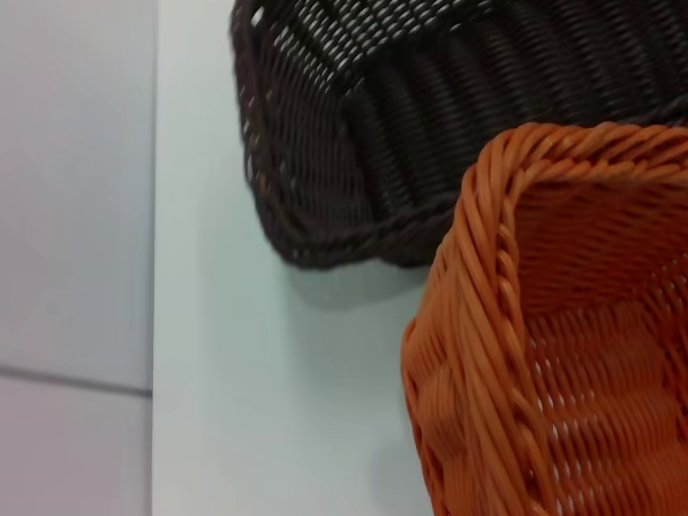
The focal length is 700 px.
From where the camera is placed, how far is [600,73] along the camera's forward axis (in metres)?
0.40

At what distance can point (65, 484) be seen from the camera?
0.42 meters

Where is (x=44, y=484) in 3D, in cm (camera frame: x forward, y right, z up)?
(40.2, -17.1, -13.0)

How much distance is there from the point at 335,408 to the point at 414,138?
0.17m

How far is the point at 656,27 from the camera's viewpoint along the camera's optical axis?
0.40m

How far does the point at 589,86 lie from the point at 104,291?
33.3cm

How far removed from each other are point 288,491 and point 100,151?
0.890 ft

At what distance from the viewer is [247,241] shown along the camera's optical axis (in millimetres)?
489

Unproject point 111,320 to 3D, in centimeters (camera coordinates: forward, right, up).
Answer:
(47.7, -15.8, -4.3)

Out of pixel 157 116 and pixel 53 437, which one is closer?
pixel 53 437

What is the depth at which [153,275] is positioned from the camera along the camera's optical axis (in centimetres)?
51.9

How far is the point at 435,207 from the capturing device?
1.055 ft

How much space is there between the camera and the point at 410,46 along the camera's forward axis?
1.487 ft

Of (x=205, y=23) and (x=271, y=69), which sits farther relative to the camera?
(x=205, y=23)

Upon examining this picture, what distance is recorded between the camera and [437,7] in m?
0.44

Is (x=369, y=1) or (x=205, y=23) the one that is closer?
(x=369, y=1)

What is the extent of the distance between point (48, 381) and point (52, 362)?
1.2cm

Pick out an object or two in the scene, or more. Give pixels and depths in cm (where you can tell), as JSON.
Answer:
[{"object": "orange basket", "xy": [573, 328]}, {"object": "brown basket", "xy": [435, 111], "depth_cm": 44.1}]
